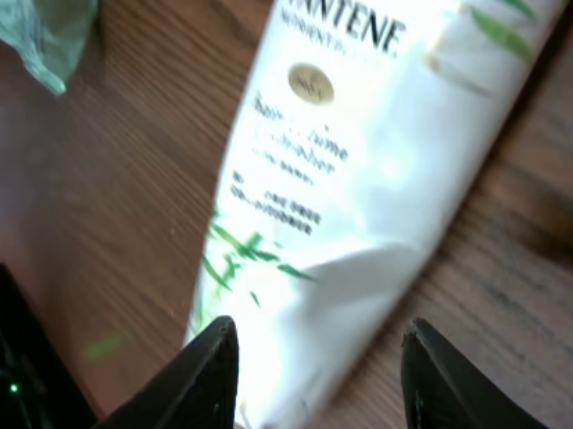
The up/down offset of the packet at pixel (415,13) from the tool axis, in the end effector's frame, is 6.4 centimeters up.
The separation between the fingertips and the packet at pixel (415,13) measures 7.0 centimeters.
